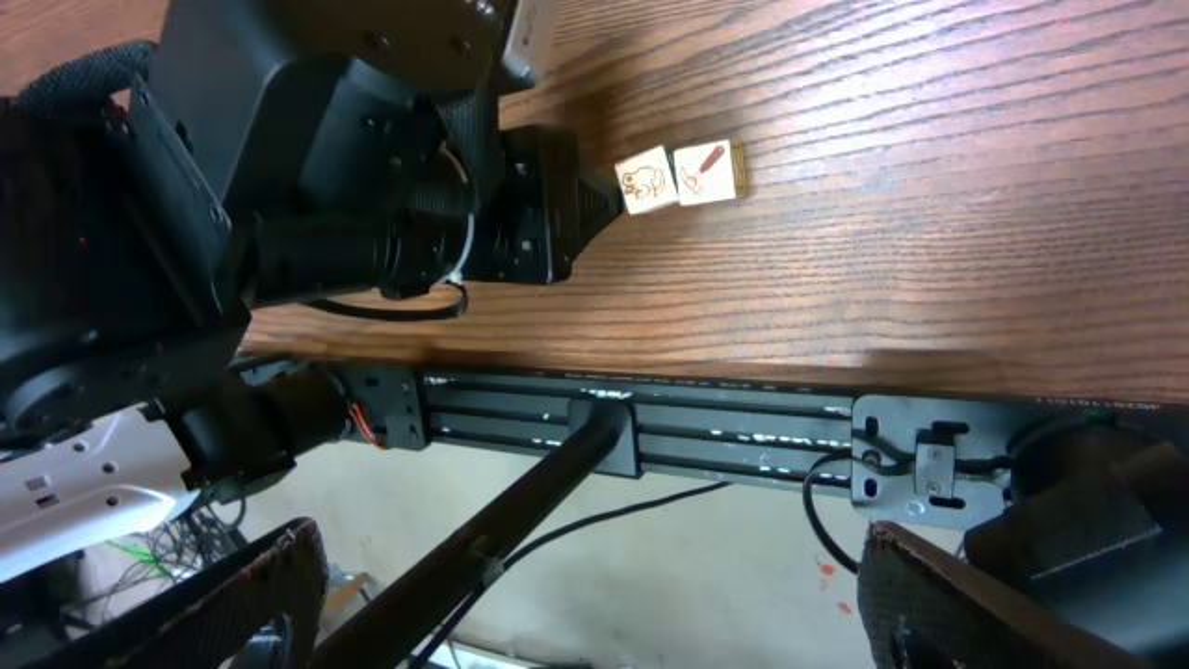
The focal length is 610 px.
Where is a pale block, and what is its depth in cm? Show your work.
Position in the image: (645, 175)
Edges: (638, 155), (655, 208)
Apparent size = sqrt((655 - 638)**2 + (208 - 155)**2) = 56 px
Physical size ~ 3.0 cm
Depth = focal length * physical size / apparent size = 610 * 3.0 / 56 = 32.7 cm
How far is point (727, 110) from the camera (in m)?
0.33
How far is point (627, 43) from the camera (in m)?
0.35
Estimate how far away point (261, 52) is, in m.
0.12
